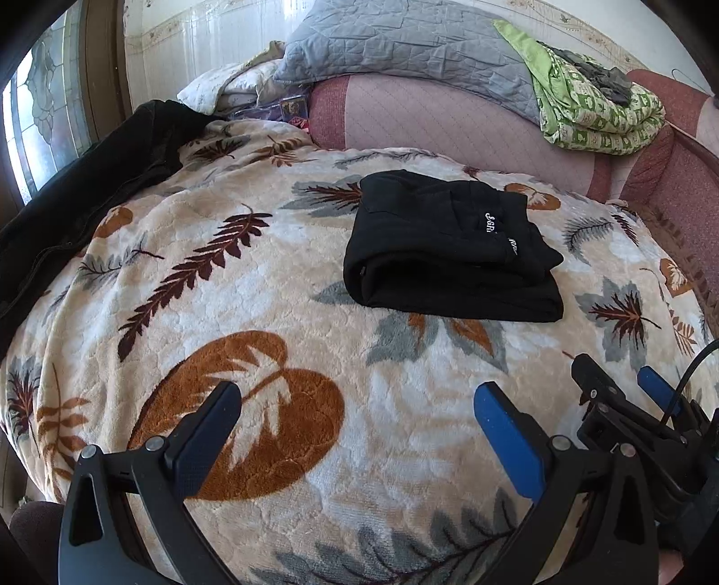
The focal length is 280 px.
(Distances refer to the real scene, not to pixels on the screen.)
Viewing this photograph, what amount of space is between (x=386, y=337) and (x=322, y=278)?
0.257 ft

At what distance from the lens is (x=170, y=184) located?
38.6 cm

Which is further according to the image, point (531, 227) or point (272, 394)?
point (531, 227)

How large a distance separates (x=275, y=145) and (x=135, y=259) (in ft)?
1.180

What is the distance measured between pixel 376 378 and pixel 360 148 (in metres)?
0.541

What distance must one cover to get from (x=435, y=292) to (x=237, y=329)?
0.504ft

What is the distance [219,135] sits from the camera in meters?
0.514

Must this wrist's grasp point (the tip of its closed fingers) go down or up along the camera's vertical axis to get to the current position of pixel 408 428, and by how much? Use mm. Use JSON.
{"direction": "down", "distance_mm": 39}

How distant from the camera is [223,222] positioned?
29.3cm

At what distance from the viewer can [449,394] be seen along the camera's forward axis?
6.45 inches

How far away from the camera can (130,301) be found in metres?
0.195

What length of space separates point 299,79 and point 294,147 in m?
0.186

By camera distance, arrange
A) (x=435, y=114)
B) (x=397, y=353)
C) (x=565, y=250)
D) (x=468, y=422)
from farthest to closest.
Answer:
(x=435, y=114), (x=565, y=250), (x=397, y=353), (x=468, y=422)

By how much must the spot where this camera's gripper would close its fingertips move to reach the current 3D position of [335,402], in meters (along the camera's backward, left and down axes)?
(-0.027, 0.013, 0.026)

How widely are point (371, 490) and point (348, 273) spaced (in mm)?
139

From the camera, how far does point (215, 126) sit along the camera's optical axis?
1.721 feet

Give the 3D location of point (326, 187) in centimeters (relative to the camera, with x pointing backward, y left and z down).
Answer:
(-36.3, 4.4, -15.9)

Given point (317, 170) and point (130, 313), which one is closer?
point (130, 313)

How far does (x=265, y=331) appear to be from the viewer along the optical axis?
19.3 cm

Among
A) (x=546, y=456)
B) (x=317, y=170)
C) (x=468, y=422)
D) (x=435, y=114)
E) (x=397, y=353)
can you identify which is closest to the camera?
(x=546, y=456)

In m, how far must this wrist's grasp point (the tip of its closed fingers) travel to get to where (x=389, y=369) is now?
0.051

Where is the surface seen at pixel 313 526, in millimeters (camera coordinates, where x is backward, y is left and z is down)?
(-105, 23, 115)

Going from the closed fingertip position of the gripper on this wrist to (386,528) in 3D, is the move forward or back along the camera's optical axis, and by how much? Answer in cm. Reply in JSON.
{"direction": "back", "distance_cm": 2.5}

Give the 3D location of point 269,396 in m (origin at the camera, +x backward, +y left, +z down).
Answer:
(-0.157, 0.055, 0.058)

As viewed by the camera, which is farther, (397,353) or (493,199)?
(493,199)

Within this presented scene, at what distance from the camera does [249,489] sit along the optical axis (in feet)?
0.379

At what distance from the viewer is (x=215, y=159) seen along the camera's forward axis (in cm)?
45.9
